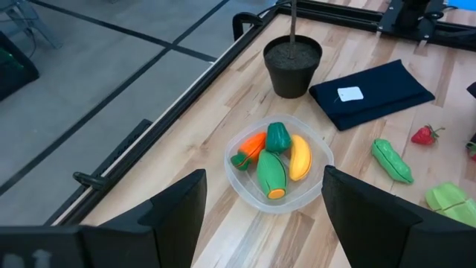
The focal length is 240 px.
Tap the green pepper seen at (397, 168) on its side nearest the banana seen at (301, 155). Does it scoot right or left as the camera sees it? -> right
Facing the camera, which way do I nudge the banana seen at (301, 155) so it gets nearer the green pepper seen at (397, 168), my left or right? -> left
